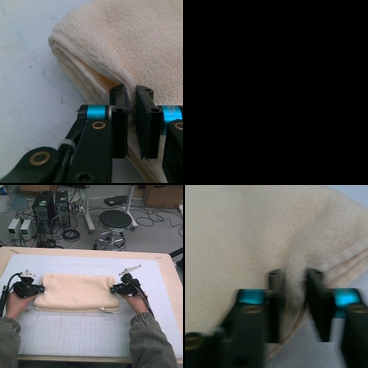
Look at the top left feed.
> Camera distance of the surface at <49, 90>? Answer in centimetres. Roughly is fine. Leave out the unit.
13
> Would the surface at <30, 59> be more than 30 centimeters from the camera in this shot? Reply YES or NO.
NO.
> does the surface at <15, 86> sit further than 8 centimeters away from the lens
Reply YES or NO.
YES.
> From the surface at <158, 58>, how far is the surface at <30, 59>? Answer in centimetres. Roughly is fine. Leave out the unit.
11
